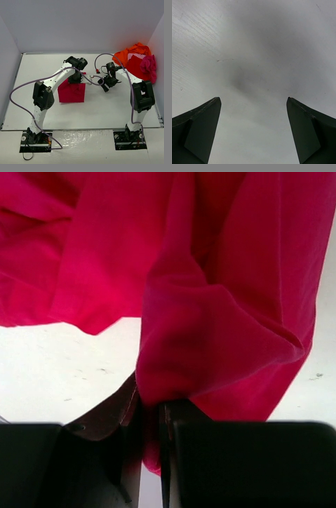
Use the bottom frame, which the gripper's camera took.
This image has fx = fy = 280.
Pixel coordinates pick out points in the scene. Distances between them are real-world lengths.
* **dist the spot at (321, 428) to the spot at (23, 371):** 451 mm
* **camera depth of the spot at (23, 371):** 414 mm
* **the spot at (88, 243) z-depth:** 233 mm
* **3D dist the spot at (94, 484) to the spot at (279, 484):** 40 mm
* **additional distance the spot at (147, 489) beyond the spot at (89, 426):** 505 mm
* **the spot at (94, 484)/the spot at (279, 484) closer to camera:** The spot at (279, 484)
